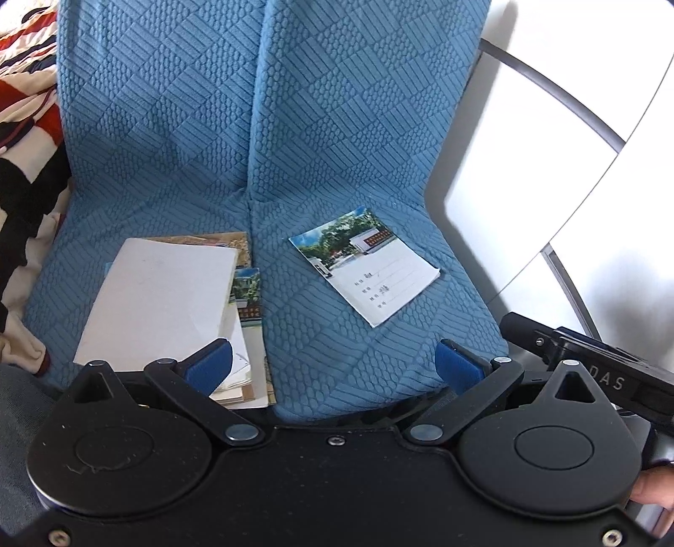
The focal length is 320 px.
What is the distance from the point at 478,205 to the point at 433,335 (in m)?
0.33

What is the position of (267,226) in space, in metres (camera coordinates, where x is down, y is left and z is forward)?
(-0.066, 0.110, 0.510)

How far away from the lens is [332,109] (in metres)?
0.47

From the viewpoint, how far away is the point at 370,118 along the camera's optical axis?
496 mm

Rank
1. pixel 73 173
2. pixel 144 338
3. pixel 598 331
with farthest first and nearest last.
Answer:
pixel 73 173, pixel 598 331, pixel 144 338

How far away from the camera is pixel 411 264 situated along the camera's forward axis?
0.53 m

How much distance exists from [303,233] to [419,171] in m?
0.28

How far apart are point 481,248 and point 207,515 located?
68.5 centimetres

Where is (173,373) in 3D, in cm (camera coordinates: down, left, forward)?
(3.3, 4.9, 8.3)

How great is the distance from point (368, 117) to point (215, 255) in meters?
0.34

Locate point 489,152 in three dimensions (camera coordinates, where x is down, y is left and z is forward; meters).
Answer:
(-0.234, -0.320, 0.565)

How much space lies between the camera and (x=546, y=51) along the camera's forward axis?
36.8cm

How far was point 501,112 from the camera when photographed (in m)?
0.51

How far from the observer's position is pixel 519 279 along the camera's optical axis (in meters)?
0.54

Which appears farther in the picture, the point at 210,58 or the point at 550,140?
the point at 550,140

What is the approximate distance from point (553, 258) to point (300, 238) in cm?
44.5

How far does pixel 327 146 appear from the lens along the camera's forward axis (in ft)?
1.72

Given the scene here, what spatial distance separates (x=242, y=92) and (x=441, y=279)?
17.74 inches

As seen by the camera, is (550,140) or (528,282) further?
(528,282)

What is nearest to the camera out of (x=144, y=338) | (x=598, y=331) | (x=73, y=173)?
(x=144, y=338)

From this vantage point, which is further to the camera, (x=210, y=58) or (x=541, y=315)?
(x=541, y=315)

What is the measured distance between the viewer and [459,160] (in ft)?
2.13

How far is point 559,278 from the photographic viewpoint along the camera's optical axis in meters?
0.45
